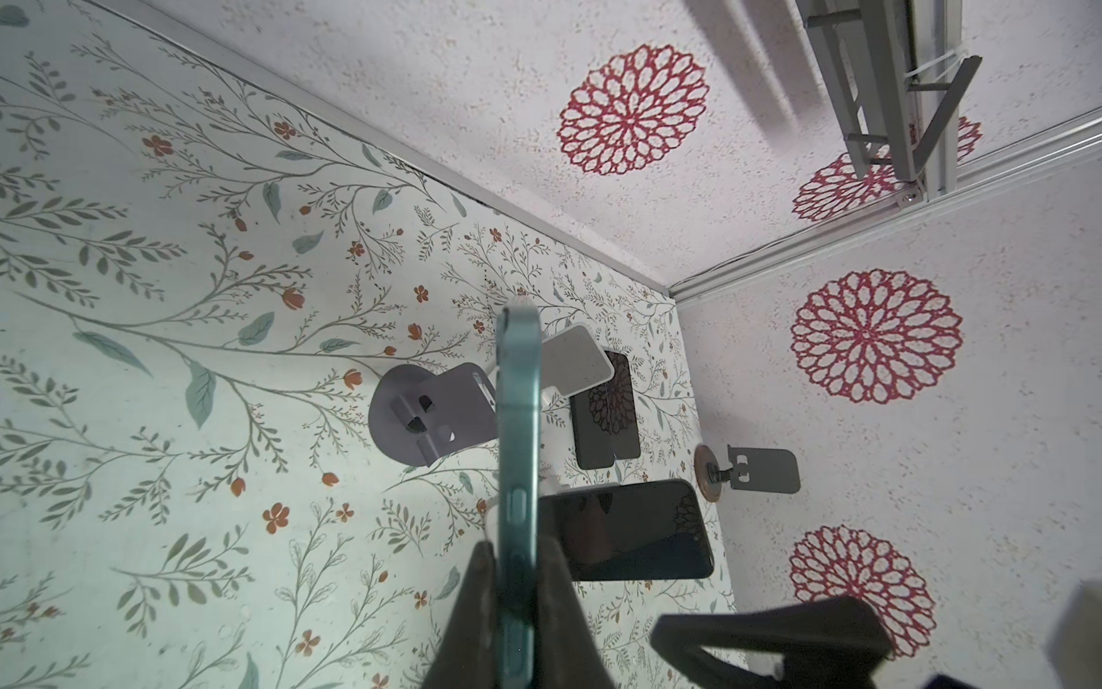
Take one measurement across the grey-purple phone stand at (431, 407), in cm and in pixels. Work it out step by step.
True size ≈ 7.0 cm
Edge pixels: (431, 372), (433, 461)
Size in the image = √((433 - 431)² + (461 - 372)²) = 89 px
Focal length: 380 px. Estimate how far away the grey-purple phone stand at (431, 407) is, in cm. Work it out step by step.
Distance = focal length · true size / size in the image = 380 · 7.0 / 89 = 29.9 cm
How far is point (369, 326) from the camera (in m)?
0.342
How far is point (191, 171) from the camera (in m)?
0.281
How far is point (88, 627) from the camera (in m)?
0.197
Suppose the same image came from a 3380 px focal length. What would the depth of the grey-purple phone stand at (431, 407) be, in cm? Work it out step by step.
Distance = focal length · true size / size in the image = 3380 · 7.0 / 89 = 265.8 cm
